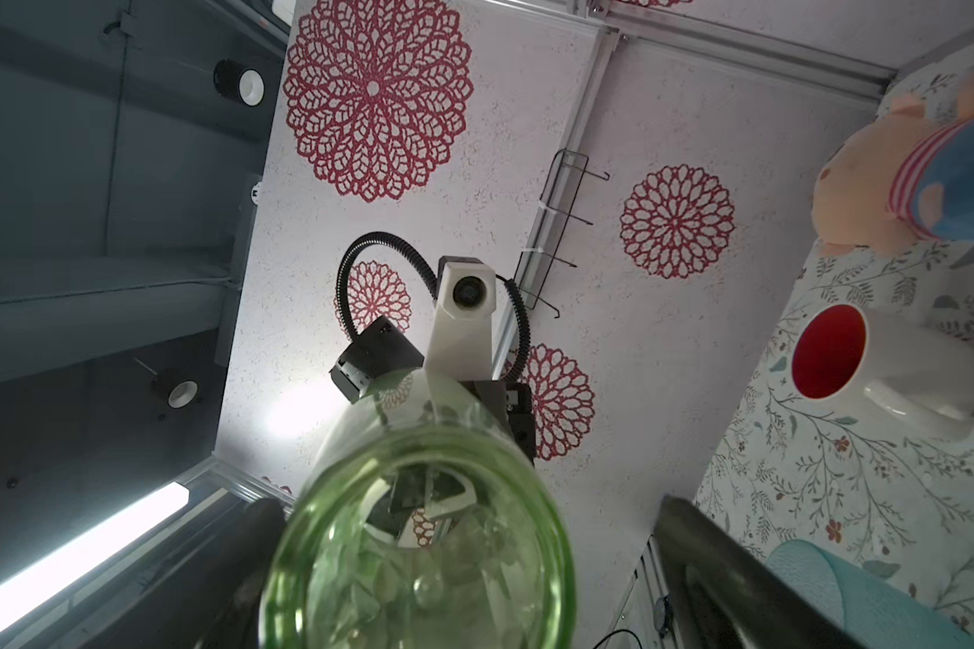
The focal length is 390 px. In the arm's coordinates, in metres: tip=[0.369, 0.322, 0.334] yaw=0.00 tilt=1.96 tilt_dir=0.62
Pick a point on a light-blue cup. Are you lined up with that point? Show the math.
Light-blue cup: pixel (891, 625)
Spot straight below the gripper: (555, 572)
Gap right in the picture ≈ 0.068 m
Gap up in the picture ≈ 0.168 m (measured parallel to the ground, though from here the point appears below the landing spot)
Picture right, in the arm's axes = (cos(yaw), sin(yaw)) = (cos(0.00), sin(0.00)) = (1.000, 0.000)
Picture up, in the arm's axes = (-sin(yaw), cos(yaw)) = (0.000, 1.000)
Move = gap right * picture right + gap up * picture up = 0.068 * (1.000, 0.000) + 0.168 * (0.000, 1.000) = (0.068, 0.168) m
Goal = tip + move = (0.369, 0.322) + (0.068, 0.168) = (0.437, 0.490) m
Length of the move = sqrt(0.068^2 + 0.168^2) = 0.181 m
Lined up (within 0.02 m)? 0.181 >= 0.02, so no
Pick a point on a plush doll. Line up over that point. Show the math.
Plush doll: pixel (918, 180)
Spot straight below the gripper: (555, 572)
Gap right in the picture ≈ 0.358 m
Gap up in the picture ≈ 0.107 m
Picture right, in the arm's axes = (cos(yaw), sin(yaw)) = (cos(0.00), sin(0.00)) = (1.000, 0.000)
Picture up, in the arm's axes = (-sin(yaw), cos(yaw)) = (0.000, 1.000)
Move = gap right * picture right + gap up * picture up = 0.358 * (1.000, 0.000) + 0.107 * (0.000, 1.000) = (0.358, 0.107) m
Goal = tip + move = (0.369, 0.322) + (0.358, 0.107) = (0.727, 0.429) m
Length of the move = sqrt(0.358^2 + 0.107^2) = 0.374 m
Lined up already (within 0.02 m)? 0.374 >= 0.02, so no
